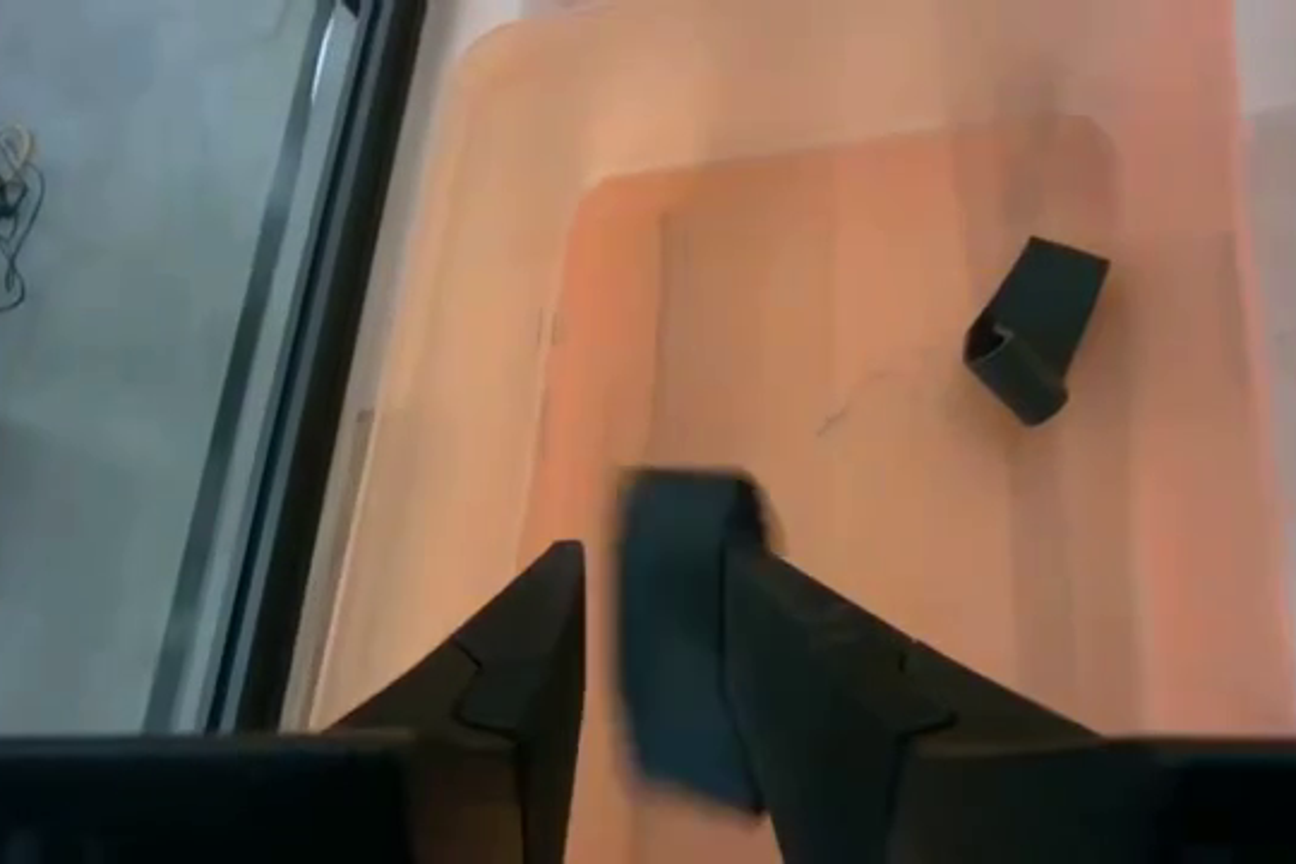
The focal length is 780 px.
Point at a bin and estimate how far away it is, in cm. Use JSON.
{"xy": [735, 190], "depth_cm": 25.3}
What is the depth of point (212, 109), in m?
2.00
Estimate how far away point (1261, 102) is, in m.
0.20
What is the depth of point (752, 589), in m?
0.09
